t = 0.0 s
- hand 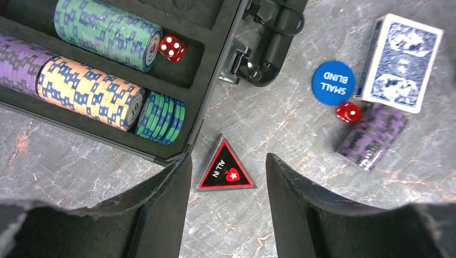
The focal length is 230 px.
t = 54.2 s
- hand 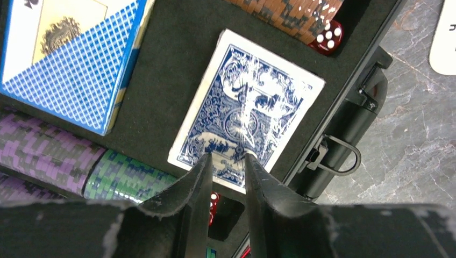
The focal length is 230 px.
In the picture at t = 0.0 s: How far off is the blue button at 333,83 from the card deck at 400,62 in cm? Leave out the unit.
7.0
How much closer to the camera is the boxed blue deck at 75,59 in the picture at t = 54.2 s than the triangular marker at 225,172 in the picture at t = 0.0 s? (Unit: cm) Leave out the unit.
12.2
